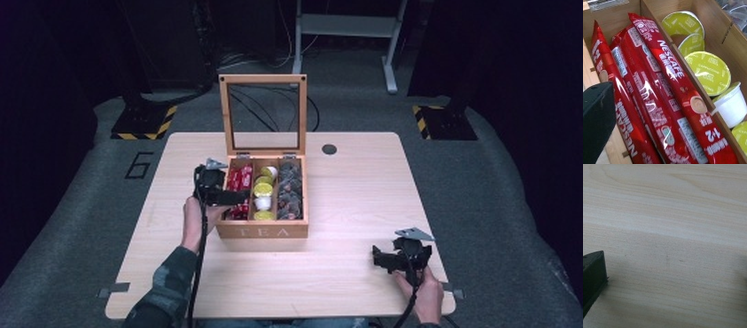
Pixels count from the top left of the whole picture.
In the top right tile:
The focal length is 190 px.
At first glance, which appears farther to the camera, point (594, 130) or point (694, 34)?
point (694, 34)

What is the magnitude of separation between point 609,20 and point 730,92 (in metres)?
0.142

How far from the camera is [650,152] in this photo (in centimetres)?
12.6

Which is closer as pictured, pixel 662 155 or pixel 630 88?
pixel 662 155

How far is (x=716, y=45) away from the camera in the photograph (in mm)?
222

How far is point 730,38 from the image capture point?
0.648ft

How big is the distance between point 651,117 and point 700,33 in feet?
0.422

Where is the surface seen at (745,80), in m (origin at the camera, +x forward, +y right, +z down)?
(0.198, 0.085, -0.002)

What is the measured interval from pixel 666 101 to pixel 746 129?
0.277 ft

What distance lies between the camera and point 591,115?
2.88 inches

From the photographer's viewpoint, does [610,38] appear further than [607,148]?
Yes

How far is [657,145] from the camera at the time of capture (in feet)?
0.404

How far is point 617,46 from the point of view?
6.54 inches

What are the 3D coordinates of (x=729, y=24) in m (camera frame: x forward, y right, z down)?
(0.191, 0.065, -0.058)

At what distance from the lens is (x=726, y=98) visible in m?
0.167

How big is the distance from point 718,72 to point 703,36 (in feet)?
0.173

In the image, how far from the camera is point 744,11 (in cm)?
21.2
